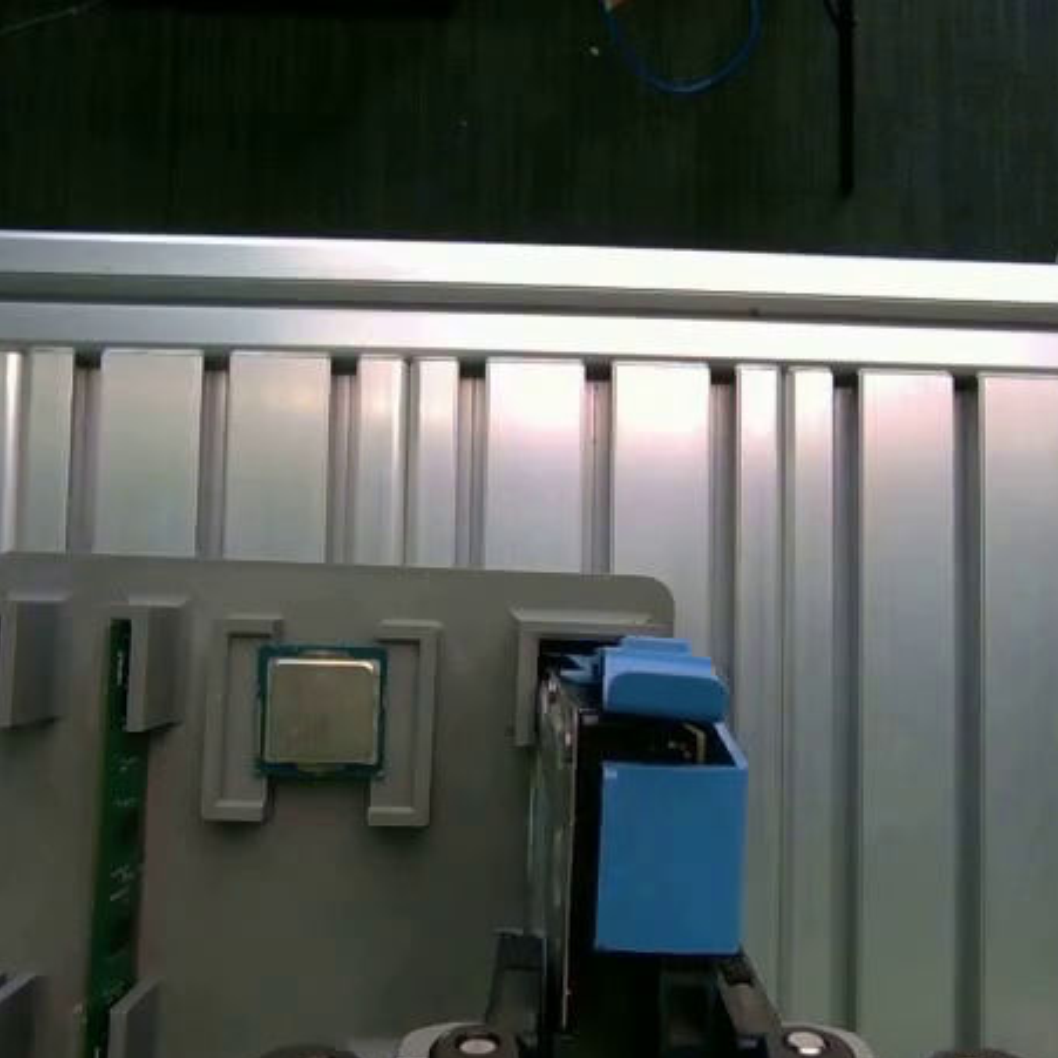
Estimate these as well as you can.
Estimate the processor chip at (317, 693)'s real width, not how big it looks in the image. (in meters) The processor chip at (317, 693): about 0.034 m.
